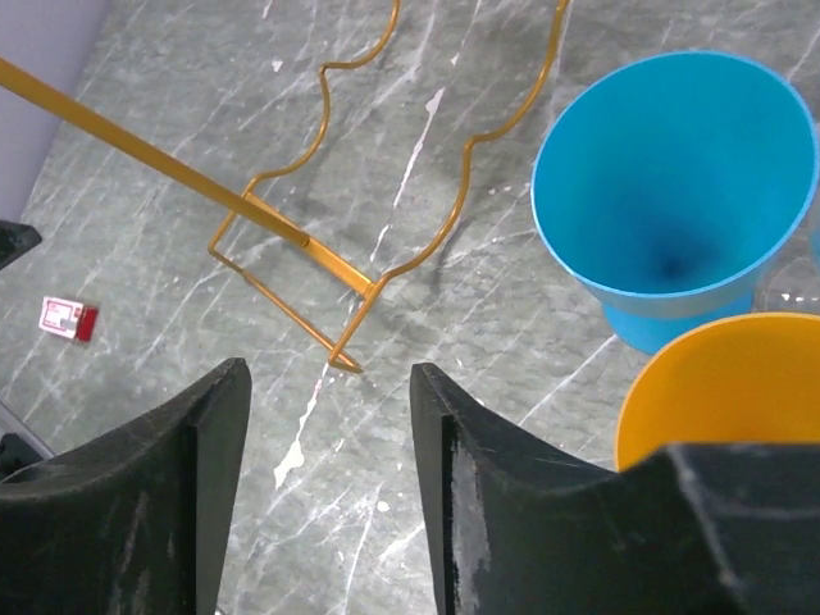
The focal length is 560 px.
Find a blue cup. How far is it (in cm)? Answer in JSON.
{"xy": [678, 165], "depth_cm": 22.9}
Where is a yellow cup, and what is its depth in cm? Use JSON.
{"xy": [765, 377], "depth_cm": 18.6}
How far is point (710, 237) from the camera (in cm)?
25.2
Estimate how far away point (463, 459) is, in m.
0.085
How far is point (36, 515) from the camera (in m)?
0.050
